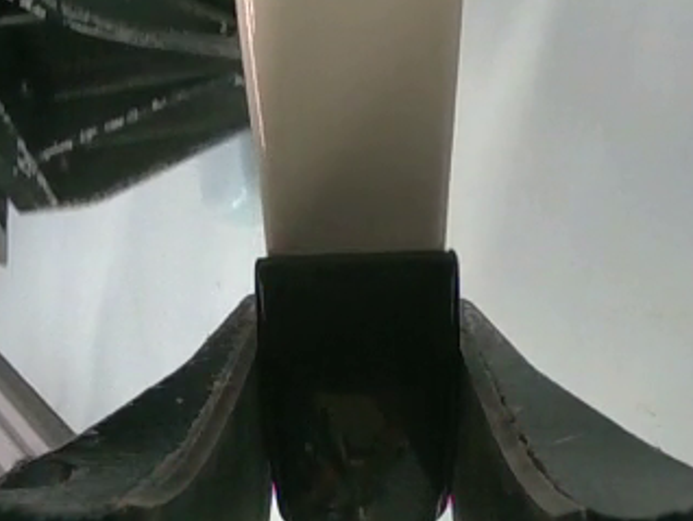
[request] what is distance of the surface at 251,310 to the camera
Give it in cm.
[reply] 13.4 cm
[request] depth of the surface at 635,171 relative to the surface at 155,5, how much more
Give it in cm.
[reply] 4.9 cm
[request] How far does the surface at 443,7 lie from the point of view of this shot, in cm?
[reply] 10.8 cm
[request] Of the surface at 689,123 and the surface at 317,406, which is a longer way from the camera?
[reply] the surface at 689,123
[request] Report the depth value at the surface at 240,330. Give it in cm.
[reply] 12.4 cm
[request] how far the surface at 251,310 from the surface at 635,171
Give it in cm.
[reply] 14.5 cm
